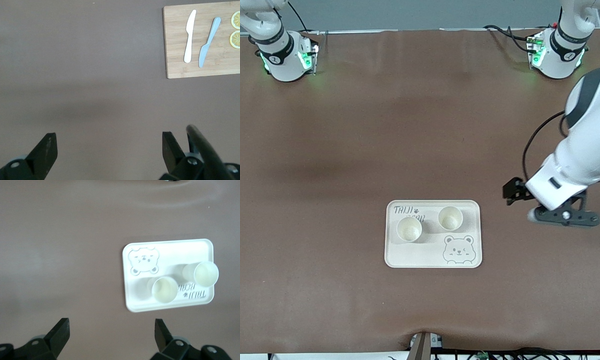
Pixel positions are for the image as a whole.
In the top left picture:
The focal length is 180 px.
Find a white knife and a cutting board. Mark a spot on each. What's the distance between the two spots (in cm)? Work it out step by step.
White knife: at (189, 35), depth ≈ 58.9 cm
Cutting board: at (175, 64), depth ≈ 59.6 cm
Offset in the image plane ≈ 10.4 cm
Depth offset = 59.6 − 58.9 = 0.7 cm
Distance = √(offset in the image plane² + depth offset²) = √(10.4² + 0.7²) = 10.4 cm
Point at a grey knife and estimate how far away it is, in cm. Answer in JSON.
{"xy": [209, 41], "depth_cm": 59.1}
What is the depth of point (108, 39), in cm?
60.1
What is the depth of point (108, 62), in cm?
60.6
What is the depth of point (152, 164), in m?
0.629
